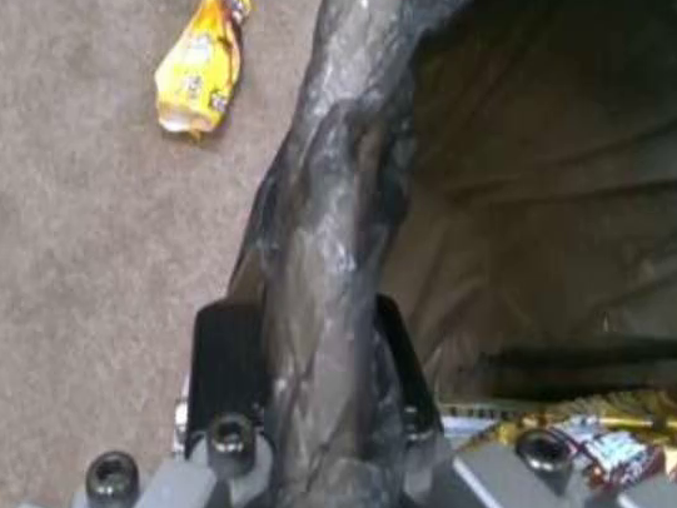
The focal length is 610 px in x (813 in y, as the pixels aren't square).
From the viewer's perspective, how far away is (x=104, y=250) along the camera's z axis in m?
0.489

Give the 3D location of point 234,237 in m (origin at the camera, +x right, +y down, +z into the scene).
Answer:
(-0.090, -0.011, 0.519)

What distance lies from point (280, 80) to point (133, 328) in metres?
0.247

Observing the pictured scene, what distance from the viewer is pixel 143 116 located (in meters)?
0.560

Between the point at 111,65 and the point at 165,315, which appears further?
the point at 111,65

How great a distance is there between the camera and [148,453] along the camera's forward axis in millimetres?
424

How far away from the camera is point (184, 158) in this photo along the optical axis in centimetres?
54.9

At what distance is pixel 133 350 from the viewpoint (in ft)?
1.500

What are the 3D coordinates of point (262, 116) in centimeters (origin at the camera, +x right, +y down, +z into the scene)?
(-7.5, -9.8, 58.2)

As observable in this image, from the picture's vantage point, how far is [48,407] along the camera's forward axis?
0.422 metres

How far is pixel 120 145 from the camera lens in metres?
0.540

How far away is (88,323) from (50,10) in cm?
28.5

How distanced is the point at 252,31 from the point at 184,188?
17.0 centimetres

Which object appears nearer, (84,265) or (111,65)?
(84,265)

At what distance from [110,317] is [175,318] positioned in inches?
2.04

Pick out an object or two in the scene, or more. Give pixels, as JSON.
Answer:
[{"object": "gold snack wrapper", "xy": [596, 439]}]

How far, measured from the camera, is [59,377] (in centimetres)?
43.4
